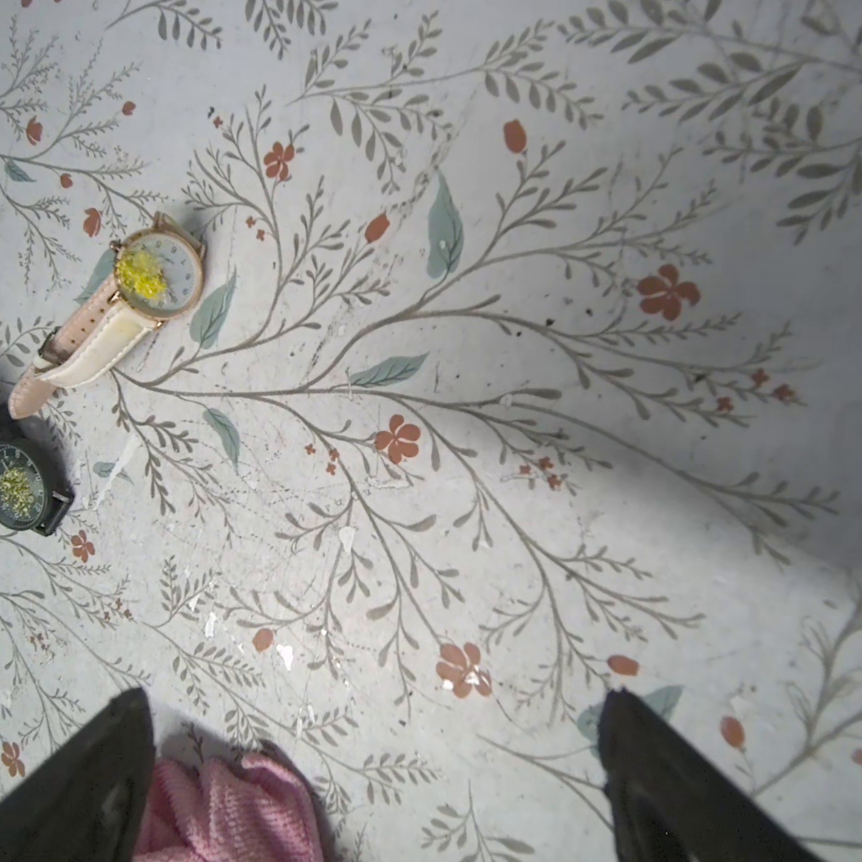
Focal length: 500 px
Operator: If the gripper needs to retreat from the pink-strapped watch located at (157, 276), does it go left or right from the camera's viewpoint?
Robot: right
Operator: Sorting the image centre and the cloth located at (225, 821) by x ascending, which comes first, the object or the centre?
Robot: the object
